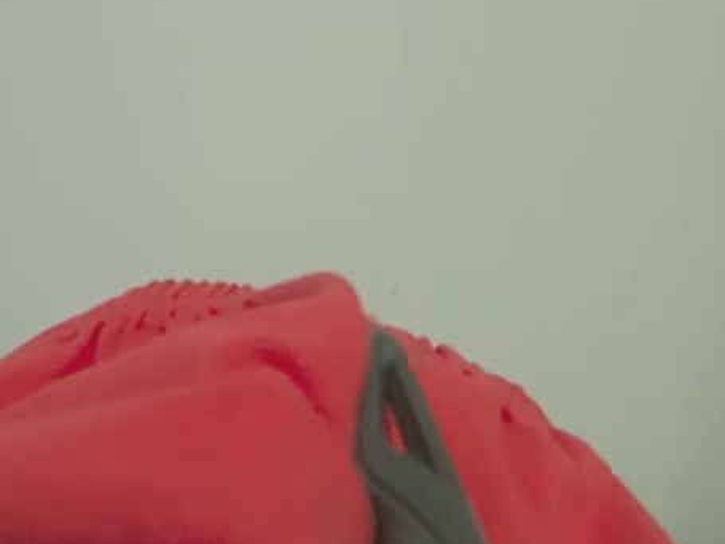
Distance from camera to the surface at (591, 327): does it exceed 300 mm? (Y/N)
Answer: Y
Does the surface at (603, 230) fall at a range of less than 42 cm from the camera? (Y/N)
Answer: N
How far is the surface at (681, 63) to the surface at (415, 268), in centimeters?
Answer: 26.5 cm
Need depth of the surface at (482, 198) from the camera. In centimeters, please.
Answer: 63.4 cm
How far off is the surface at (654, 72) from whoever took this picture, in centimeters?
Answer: 64.9 cm
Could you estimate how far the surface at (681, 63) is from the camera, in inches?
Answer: 25.7 in
